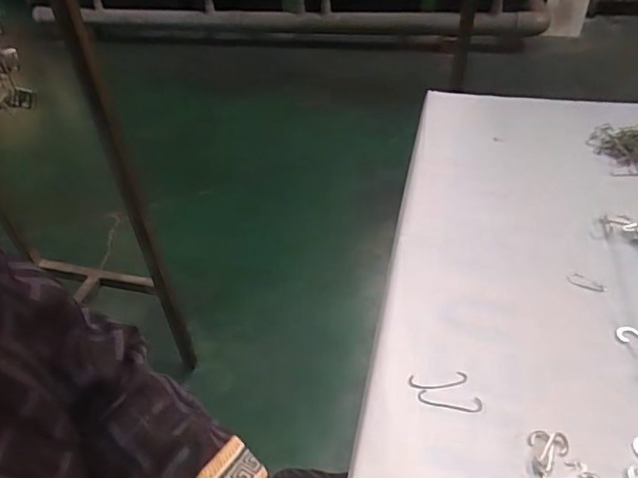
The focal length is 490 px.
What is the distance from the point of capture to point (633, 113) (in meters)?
0.80

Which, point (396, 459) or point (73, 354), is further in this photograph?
point (396, 459)

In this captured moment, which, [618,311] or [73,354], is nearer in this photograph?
[73,354]

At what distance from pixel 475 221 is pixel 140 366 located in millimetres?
452

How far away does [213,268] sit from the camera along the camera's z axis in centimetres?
184.5

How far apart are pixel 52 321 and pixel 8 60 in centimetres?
62.3

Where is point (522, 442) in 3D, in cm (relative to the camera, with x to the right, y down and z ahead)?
(16.7, 16.8, 40.8)

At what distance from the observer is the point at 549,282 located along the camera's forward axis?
545mm

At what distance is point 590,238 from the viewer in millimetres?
604

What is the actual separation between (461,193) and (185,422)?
1.592ft

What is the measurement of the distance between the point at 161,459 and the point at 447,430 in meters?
0.24

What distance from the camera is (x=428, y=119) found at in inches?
32.80

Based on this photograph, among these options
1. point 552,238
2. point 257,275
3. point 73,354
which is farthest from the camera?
point 257,275

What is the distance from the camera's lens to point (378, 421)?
421mm

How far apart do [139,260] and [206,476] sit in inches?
75.18

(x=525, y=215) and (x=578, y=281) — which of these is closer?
(x=578, y=281)

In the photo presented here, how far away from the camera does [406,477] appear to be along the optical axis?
386mm

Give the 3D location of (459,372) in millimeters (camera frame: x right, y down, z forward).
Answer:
(129, 124, 458)

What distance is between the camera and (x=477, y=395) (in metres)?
0.44

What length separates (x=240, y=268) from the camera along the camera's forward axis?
1.94 metres

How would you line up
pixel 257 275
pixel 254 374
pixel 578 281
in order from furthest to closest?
pixel 257 275
pixel 254 374
pixel 578 281

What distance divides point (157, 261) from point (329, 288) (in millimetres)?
857

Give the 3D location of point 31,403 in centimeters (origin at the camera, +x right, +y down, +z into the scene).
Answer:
(-14.4, 8.2, 23.7)
